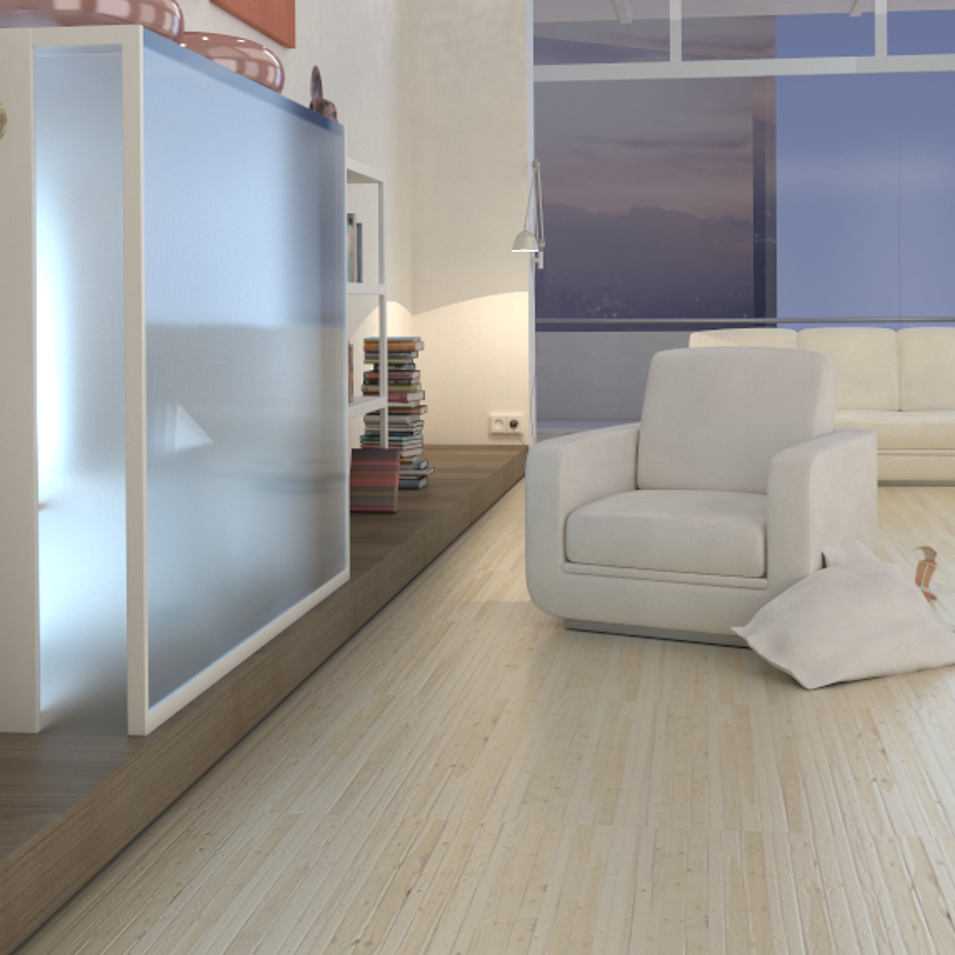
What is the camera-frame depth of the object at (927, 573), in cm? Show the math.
Opposite edges: (926, 546), (926, 599)
Physical size parallel to the image plane ≈ 18.5 cm
Size in pixels = 599 - 546 = 53 px
Focal length ≈ 1480 px
Distance = focal length · physical size / size in pixels = 1480 · 18.5 / 53 = 516.6 cm
